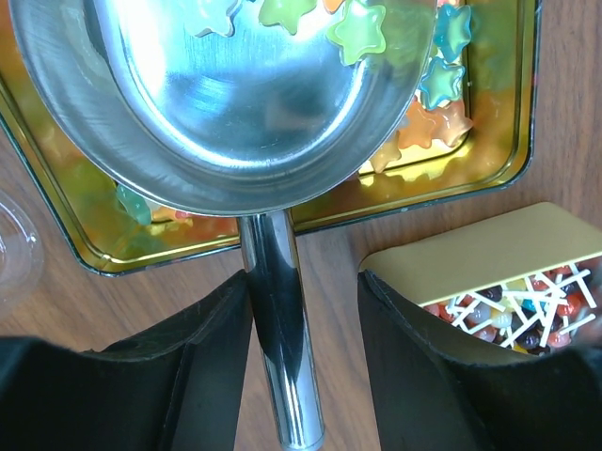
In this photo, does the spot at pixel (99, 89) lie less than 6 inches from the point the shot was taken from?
Yes
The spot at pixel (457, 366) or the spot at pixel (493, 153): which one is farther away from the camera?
The spot at pixel (493, 153)
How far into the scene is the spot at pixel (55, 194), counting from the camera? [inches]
Approximately 5.3 inches
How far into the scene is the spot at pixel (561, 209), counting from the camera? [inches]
Approximately 7.5 inches
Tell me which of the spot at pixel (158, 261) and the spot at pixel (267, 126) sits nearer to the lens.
The spot at pixel (267, 126)
